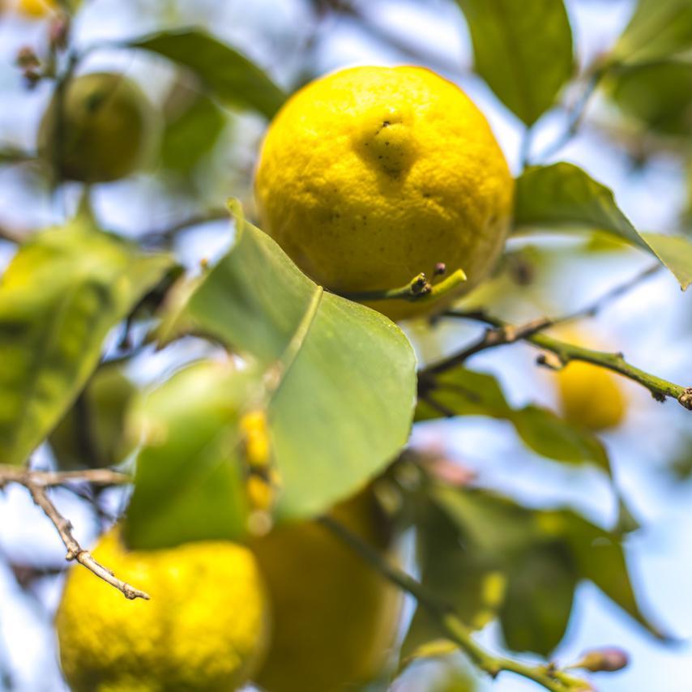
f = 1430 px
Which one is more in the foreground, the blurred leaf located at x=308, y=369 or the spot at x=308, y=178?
blurred leaf located at x=308, y=369
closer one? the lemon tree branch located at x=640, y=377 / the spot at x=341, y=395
spot at x=341, y=395
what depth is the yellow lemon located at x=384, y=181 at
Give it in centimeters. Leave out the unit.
38.8
